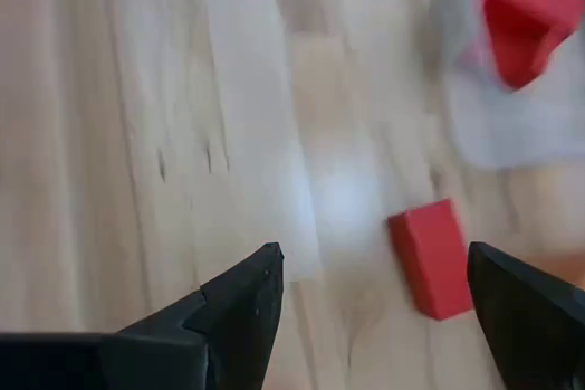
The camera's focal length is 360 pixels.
Q1. Left of the end effector or right of it, where's the red block at (424,229)?
A1. right

Q2. Give the along-axis distance from the fingertip plane to the red block at (424,229). Answer in centimeters.
A2. 8.1 cm

